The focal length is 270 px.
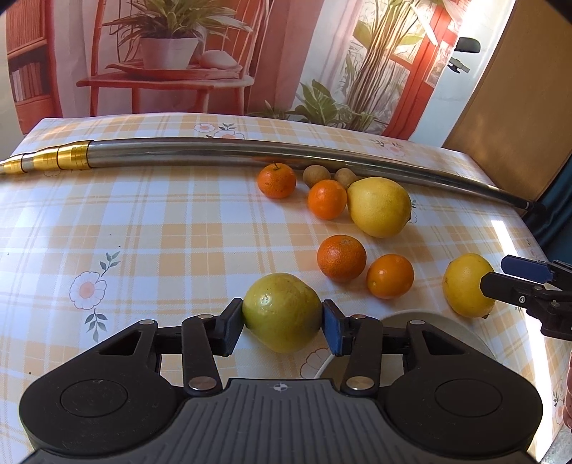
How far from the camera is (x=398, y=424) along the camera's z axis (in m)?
0.043

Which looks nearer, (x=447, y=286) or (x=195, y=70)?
(x=447, y=286)

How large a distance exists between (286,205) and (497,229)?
0.359 meters

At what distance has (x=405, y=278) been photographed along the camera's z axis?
18.7cm

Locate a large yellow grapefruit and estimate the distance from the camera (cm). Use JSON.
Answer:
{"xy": [379, 207], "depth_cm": 21.2}

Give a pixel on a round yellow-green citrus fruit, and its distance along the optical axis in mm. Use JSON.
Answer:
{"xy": [282, 312], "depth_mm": 126}

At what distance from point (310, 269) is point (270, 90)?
556 mm

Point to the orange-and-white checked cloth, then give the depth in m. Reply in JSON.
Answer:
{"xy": [161, 232], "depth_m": 0.196}

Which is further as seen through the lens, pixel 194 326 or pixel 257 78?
pixel 257 78

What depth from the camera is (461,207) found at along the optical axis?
33.3 cm

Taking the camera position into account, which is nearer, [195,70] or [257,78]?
[195,70]

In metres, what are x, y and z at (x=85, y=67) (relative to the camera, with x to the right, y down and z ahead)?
(-0.477, -0.424, 0.413)

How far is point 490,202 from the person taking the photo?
0.380 meters

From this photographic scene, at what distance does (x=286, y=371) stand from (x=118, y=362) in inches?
4.51

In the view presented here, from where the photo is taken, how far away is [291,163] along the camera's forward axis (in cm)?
26.4

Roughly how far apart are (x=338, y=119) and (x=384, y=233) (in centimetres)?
54.8

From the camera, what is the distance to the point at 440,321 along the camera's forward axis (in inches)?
6.73

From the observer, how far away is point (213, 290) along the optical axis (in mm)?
177

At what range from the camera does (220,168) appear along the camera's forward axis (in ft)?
0.843

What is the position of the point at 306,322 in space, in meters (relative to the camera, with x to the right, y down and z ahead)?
(0.013, 0.041, 0.129)
